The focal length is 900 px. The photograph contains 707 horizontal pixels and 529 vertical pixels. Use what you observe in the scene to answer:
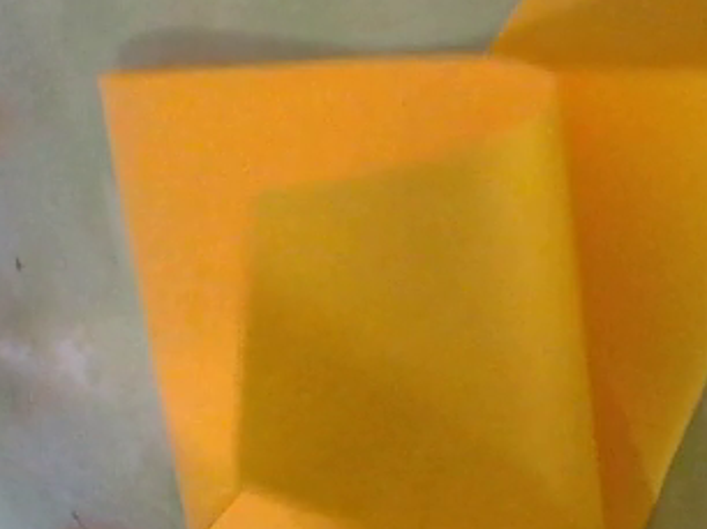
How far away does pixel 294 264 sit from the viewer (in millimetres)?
90

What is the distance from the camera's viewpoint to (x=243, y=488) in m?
0.11

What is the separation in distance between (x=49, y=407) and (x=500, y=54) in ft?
0.38

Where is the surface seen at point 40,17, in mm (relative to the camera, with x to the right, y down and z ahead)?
(-41, -32, 118)

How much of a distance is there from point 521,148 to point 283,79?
0.03 meters

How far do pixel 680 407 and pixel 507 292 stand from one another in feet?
0.05

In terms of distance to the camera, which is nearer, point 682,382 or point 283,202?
point 682,382

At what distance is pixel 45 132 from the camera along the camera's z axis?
0.13m

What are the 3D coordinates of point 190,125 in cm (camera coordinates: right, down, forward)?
(-1.7, -1.5, 9.7)

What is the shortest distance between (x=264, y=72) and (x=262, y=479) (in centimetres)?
4.8

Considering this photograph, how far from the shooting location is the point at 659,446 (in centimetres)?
6.8

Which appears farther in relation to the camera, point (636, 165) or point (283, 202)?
point (283, 202)

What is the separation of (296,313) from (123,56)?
0.04 meters

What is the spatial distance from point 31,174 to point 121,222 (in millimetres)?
25

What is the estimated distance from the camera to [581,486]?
74 millimetres

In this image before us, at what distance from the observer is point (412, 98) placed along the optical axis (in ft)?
0.24

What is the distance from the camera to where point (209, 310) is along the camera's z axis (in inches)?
4.09

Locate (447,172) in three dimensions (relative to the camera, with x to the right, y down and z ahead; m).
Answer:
(0.008, -0.008, 0.073)

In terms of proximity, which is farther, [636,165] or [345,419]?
[345,419]

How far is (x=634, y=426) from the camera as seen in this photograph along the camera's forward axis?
6.9cm

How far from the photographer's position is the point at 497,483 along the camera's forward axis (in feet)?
0.26
